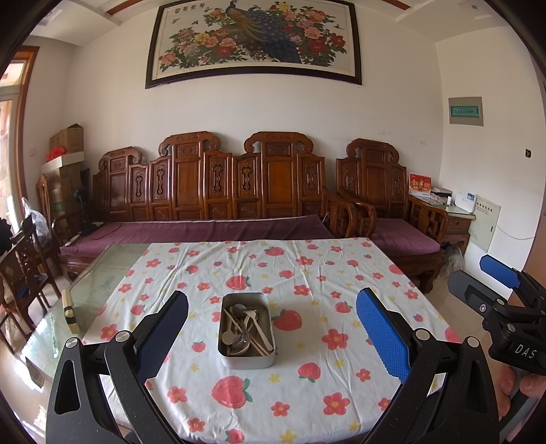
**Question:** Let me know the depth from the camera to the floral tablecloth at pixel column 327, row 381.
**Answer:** 35.2 centimeters

